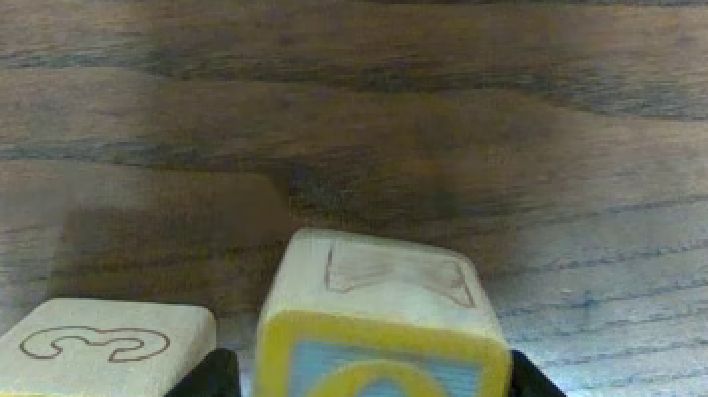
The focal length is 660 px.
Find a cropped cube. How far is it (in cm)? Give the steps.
Position in the image: (383, 357)
Edges: (258, 370), (504, 393)
Span in pixels = √((504 - 258)² + (393 - 370)²) = 247 px
Real span ≈ 3.0 cm
Depth = focal length · real span / span in pixels = 660 · 3.0 / 247 = 8.0 cm
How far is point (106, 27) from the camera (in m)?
0.101
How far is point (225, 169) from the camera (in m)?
0.105
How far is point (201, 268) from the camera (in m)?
0.108
